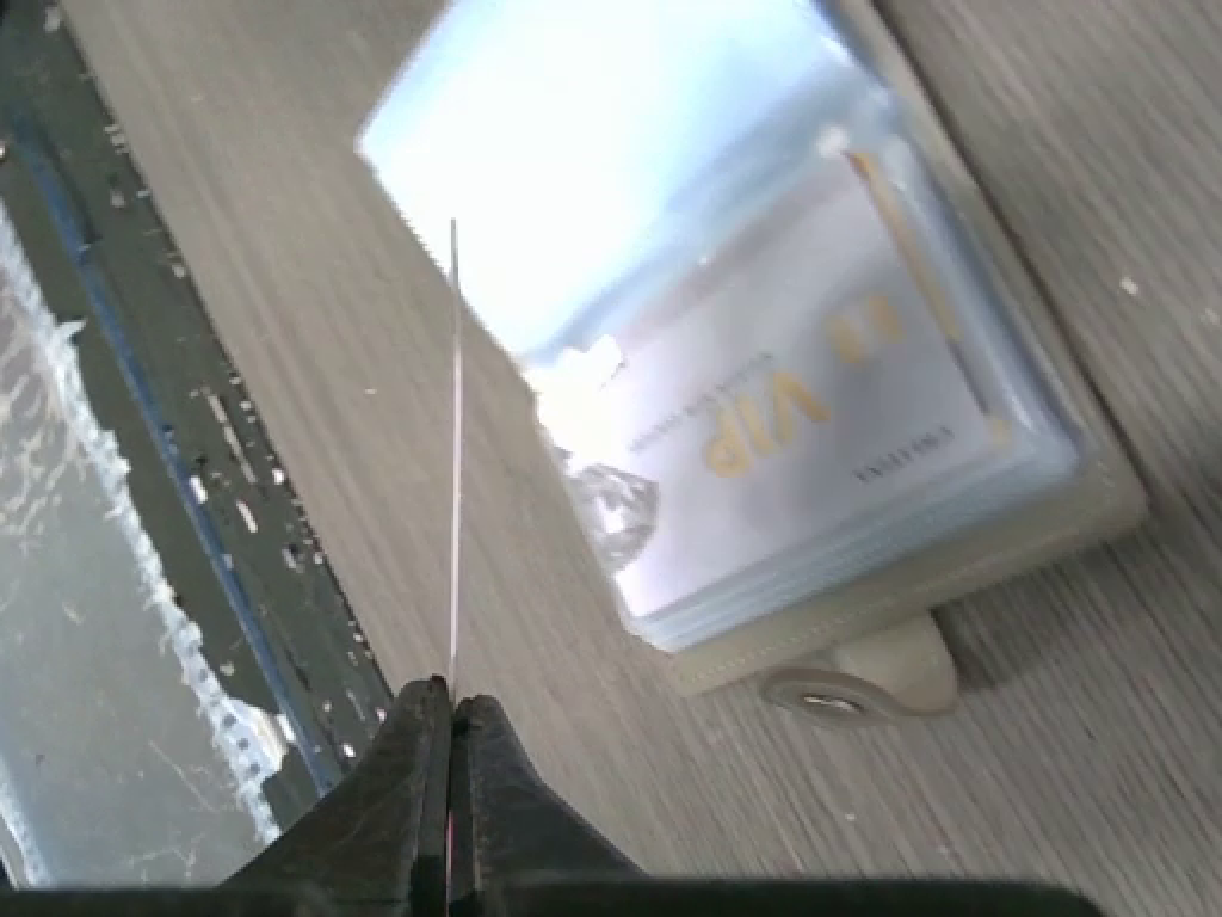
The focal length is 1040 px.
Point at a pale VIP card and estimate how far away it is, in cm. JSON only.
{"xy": [786, 411], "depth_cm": 18.3}
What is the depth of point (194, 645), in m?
0.416
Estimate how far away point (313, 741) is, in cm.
37.0
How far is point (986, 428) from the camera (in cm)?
16.0
